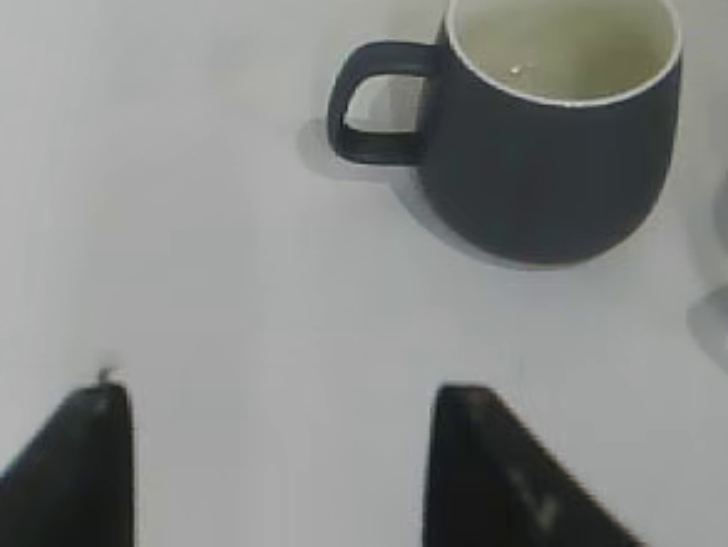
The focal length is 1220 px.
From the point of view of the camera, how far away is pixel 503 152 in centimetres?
40.8

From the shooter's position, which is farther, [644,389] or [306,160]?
[306,160]

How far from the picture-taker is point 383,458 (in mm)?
398

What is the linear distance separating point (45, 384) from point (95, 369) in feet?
0.056

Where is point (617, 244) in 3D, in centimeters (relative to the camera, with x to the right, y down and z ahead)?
(9.0, -1.1, 44.8)

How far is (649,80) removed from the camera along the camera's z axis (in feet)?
1.278

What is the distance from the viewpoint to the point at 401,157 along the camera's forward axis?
0.463 metres

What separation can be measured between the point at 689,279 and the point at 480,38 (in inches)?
4.42

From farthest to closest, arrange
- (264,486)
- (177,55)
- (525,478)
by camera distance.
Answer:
(177,55)
(264,486)
(525,478)

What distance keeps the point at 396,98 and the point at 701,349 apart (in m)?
0.153

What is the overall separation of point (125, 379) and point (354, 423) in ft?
0.256

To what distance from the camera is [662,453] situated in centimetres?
40.4

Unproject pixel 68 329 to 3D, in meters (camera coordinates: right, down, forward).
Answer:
(-0.103, 0.020, 0.422)

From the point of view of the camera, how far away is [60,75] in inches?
19.66

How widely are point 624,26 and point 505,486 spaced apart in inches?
14.27

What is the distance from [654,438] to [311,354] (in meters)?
0.112

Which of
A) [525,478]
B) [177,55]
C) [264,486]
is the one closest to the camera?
[525,478]

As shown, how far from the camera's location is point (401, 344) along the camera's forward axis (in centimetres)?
42.5

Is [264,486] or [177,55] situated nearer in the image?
[264,486]

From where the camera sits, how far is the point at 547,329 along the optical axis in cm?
43.2

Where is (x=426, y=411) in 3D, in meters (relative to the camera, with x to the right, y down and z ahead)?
(0.020, 0.044, 0.410)

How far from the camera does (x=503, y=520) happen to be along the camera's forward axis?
0.094 m

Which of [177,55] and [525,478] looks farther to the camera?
[177,55]
